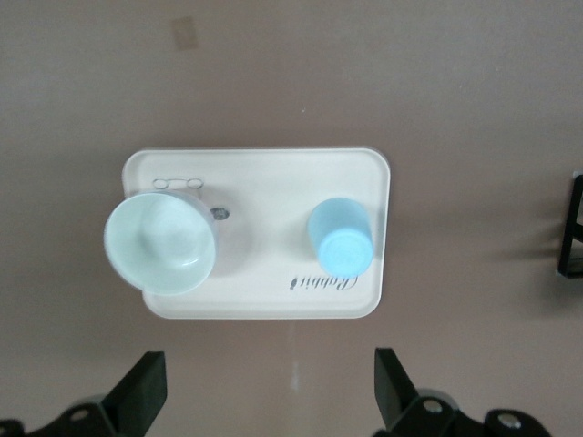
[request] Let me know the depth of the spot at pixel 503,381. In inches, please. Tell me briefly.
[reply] About 20.0 in from the camera.
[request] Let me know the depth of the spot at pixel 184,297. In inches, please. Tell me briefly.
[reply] About 18.2 in from the camera.
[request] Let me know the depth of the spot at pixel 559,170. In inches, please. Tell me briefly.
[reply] About 16.0 in from the camera.
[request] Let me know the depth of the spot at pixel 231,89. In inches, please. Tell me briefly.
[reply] About 14.9 in from the camera.
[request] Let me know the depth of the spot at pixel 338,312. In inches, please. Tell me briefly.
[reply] About 18.5 in from the camera.
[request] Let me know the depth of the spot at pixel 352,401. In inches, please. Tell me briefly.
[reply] About 20.5 in from the camera.
